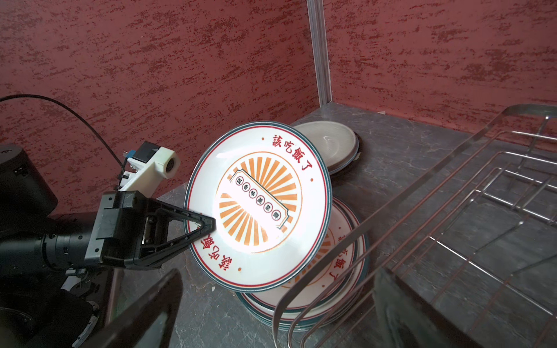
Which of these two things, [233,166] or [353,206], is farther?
[353,206]

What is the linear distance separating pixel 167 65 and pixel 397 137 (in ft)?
1.900

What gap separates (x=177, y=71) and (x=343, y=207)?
0.498 m

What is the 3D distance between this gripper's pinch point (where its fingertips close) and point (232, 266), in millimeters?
137

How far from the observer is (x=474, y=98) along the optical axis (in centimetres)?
39.5

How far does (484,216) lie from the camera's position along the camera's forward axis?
0.273 meters

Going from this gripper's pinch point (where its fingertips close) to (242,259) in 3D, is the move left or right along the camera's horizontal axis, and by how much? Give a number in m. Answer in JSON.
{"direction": "left", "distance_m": 0.035}

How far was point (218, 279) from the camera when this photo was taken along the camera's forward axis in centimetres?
20.9

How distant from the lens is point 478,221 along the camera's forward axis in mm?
269

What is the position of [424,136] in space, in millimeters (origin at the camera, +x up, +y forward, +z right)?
(67, 433, 331)

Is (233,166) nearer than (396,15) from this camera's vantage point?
Yes

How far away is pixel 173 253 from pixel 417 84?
595 millimetres

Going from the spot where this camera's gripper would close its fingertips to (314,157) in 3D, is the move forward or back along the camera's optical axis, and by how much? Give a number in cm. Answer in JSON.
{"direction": "forward", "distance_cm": 11.5}

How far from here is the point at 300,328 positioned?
0.220 meters

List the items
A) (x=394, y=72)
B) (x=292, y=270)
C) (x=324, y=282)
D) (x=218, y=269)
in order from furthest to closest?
(x=394, y=72) > (x=324, y=282) > (x=218, y=269) > (x=292, y=270)

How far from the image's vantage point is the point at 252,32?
0.554 metres

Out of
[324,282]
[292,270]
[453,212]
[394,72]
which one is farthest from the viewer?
[394,72]

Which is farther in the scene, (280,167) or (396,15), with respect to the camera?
(396,15)

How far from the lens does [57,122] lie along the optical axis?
0.426 m

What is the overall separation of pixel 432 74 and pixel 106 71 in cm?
72.6

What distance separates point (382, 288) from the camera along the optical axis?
3.28 inches

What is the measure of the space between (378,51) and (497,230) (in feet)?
1.473

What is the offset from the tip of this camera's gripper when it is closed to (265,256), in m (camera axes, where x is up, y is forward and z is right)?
(-0.037, 0.115, -0.009)

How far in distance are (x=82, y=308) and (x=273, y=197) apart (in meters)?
0.327

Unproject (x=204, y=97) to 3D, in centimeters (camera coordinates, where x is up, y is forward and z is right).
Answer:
(19.1, 55.3, -20.0)

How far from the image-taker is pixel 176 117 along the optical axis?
0.537 m

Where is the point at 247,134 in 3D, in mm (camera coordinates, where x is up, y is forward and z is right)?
(41, 249, -35)
